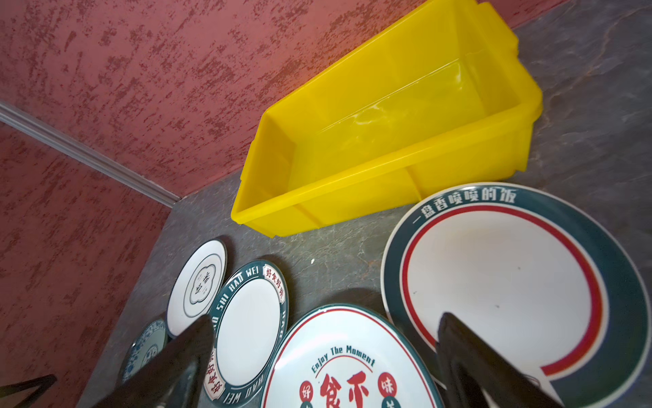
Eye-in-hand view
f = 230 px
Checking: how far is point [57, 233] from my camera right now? Roughly 61.6 cm.
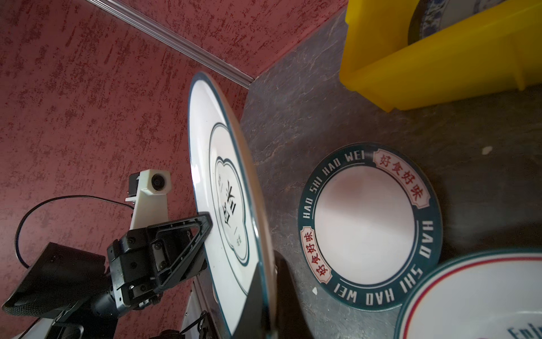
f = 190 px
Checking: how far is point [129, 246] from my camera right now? Roughly 19.7 cm.
